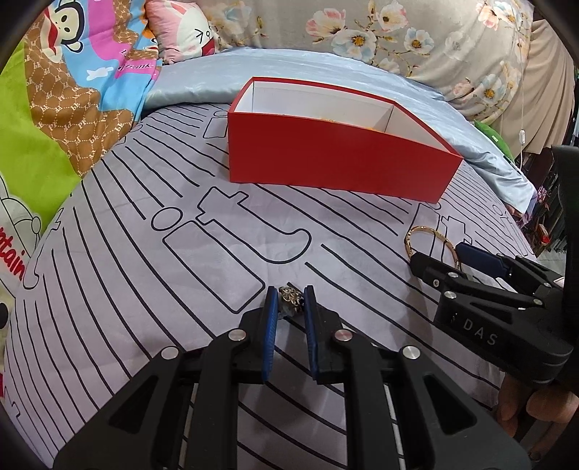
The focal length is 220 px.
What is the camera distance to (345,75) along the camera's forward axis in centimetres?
57.1

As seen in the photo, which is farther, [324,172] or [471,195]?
[471,195]

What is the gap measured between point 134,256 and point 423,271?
0.21 metres

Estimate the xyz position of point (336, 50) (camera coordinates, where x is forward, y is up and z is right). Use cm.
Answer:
(80.3, 91.7, 23.0)

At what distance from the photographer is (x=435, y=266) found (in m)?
0.13

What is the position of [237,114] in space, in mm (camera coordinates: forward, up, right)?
(142, 87, -37)

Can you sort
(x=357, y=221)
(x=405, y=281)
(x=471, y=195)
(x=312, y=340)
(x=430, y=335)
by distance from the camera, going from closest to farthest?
(x=312, y=340), (x=430, y=335), (x=405, y=281), (x=357, y=221), (x=471, y=195)

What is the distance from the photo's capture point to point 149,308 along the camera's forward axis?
109mm

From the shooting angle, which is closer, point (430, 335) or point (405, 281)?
point (430, 335)

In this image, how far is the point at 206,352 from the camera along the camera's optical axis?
0.07 m

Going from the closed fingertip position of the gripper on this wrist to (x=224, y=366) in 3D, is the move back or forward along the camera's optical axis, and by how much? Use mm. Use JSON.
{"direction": "back", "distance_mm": 71}

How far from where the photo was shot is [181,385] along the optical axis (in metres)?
0.06

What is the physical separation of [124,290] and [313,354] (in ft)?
0.40

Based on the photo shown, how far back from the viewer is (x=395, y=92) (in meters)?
0.54

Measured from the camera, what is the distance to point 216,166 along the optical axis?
0.670 feet

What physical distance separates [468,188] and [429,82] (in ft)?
3.42

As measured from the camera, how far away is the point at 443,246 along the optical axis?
17.5cm

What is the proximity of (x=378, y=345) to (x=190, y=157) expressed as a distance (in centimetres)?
23.7

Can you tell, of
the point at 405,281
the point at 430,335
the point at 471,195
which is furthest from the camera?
the point at 471,195

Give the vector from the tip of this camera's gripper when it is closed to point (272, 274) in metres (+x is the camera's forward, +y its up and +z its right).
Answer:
(0.007, 0.010, -0.010)

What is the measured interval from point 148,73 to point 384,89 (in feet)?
2.12

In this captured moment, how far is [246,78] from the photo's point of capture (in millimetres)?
349

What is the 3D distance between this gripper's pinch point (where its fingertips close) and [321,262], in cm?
3.2

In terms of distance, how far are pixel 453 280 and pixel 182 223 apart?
18.7 cm

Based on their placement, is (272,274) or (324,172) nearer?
(272,274)

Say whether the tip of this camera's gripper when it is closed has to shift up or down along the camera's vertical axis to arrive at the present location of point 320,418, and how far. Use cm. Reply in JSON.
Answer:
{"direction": "down", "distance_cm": 6.0}

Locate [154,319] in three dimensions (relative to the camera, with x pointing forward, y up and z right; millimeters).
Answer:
(106, -49, -79)
